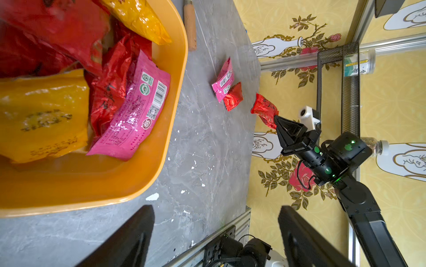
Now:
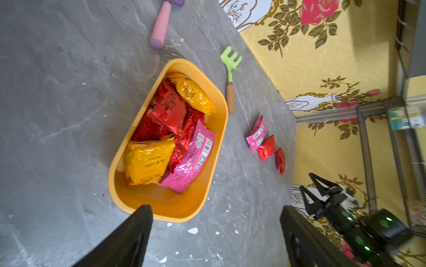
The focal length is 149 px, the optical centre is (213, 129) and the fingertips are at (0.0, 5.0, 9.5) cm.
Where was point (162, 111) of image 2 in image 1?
[34, 6]
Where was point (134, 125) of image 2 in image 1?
out of view
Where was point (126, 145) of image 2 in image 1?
out of view
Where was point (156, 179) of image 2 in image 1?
[76, 146]
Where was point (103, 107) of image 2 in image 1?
out of view
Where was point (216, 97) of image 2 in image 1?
[169, 16]
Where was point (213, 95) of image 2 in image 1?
[162, 12]
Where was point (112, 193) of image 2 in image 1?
out of view
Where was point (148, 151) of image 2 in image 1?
[13, 98]
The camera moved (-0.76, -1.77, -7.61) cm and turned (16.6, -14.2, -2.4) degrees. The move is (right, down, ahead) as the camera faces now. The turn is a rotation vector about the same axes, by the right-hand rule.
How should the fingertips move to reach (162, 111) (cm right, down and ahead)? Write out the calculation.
Same point in image 1: (34, 6)
Lens distortion: small
Without the rotation = (34, 6) rotated by (-16.6, 14.2, 2.4) degrees = (124, 77)
Shift in x = 124 - 162 = -38 px
Pixels from centre = 124 - 213 = -89 px
Depth = (focal length × move right - pixels from centre × move ahead) / shift = (149 × (-0.76) - (-89) × (-7.61)) / (-38) = (-113.24 - 677.29) / (-38) = -790.53 / (-38) = 20.8 cm
Right of the camera = (x - centre x) × depth / focal length = (162 - 213) × 20.8 / 149 = -7.1 cm
Down from the camera = (y - centre y) × depth / focal length = (111 - 129) × 20.8 / 149 = -2.5 cm
From the fingertips = (right, down, depth) - fingertips = (-7.1, -2.5, 20.8) - (0.0, 5.0, 9.5) = (-7.1, -7.5, 11.3) cm
Between the fingers? no
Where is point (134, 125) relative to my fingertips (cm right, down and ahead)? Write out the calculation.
Same point in image 1: out of view, so can't triangulate
Estimated depth ≈ 20.0 cm
Right of the camera = (x - centre x) × depth / focal length = (134 - 213) × 20.0 / 149 = -10.6 cm
Down from the camera = (y - centre y) × depth / focal length = (125 - 129) × 20.0 / 149 = -0.5 cm
From the fingertips = (right, down, depth) - fingertips = (-10.6, -0.5, 20.0) - (0.0, 5.0, 9.5) = (-10.6, -5.5, 10.5) cm
Between the fingers? no
